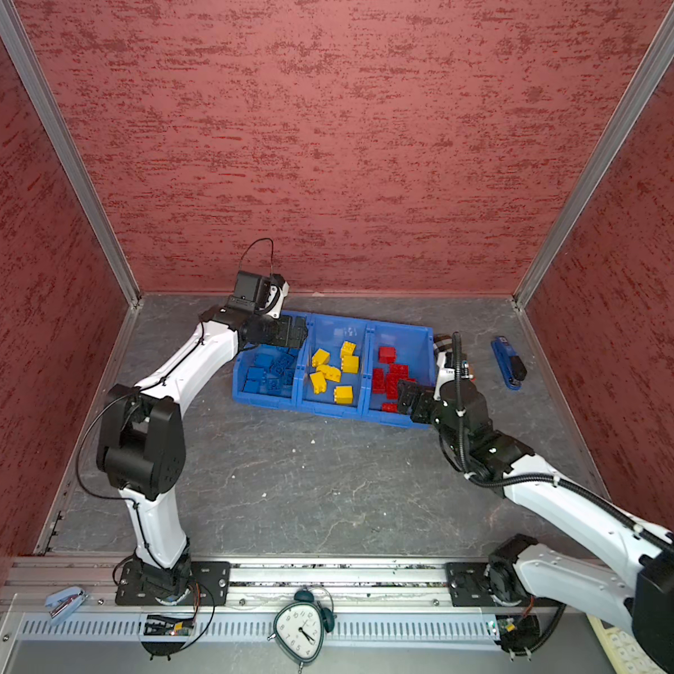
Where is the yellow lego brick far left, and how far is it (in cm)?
(330, 373), 104.0 cm
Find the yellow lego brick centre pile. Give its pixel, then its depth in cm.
(349, 363), 104.9 cm
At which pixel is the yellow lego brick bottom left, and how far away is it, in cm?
(343, 394), 98.9 cm
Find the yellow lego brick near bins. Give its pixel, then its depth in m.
(347, 355), 1.067 m
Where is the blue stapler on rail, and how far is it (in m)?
(59, 604), 0.727 m
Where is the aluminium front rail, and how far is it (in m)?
(48, 601), 0.724 m
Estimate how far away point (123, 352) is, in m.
1.130
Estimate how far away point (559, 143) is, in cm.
90.7
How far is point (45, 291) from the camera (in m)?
0.869
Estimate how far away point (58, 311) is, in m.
0.915
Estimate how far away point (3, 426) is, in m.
0.748
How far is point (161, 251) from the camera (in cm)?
115.4
